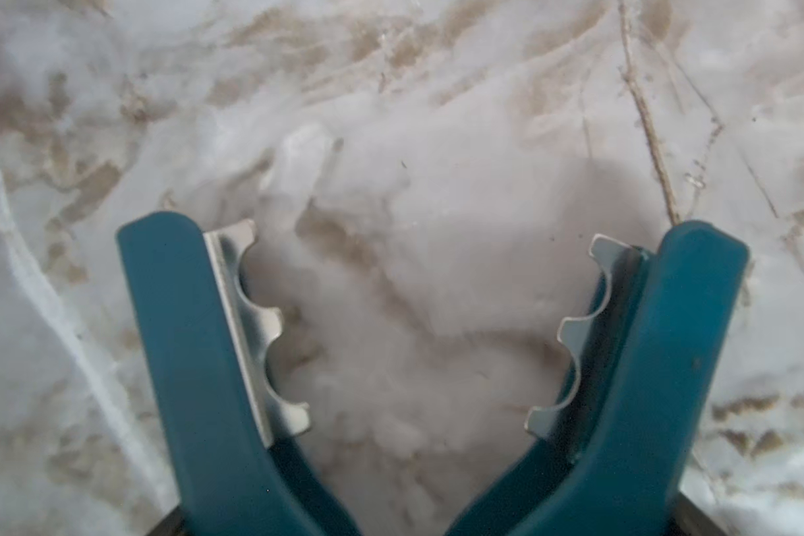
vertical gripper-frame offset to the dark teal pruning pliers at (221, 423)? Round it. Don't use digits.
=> up by three centimetres
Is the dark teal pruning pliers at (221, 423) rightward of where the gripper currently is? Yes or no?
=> no
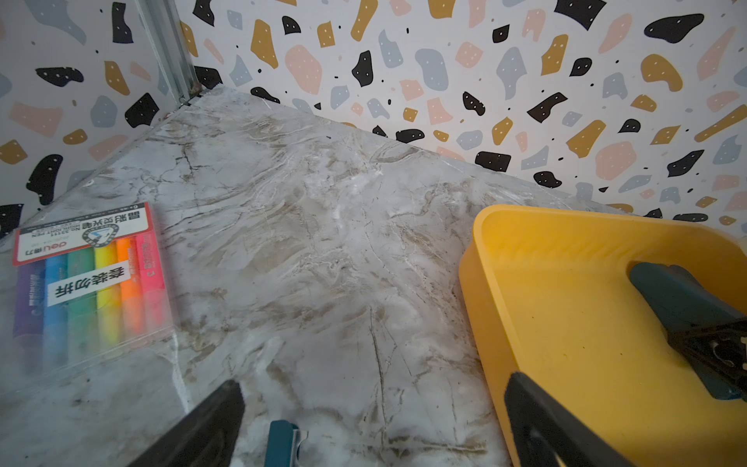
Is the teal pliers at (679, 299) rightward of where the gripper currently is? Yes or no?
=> yes
